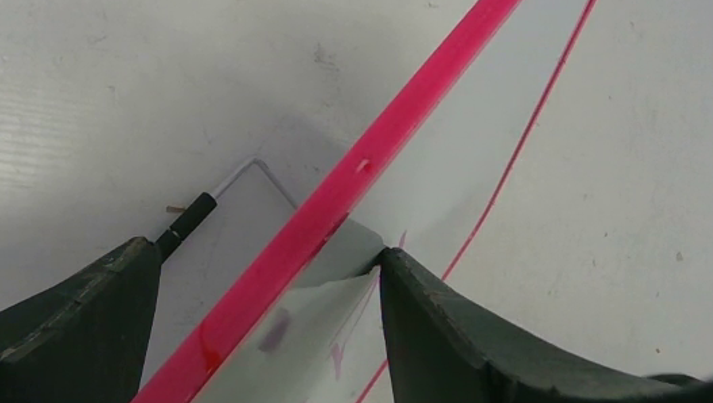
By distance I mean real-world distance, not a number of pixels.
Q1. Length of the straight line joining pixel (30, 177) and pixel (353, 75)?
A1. About 19.9 centimetres.

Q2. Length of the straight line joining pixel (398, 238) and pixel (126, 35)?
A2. About 19.7 centimetres.

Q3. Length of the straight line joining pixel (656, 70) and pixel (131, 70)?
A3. About 51.5 centimetres.

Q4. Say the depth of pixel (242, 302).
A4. About 8.7 centimetres.

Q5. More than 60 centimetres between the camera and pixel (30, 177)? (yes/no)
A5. No.

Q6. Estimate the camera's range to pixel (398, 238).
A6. About 16.0 centimetres.

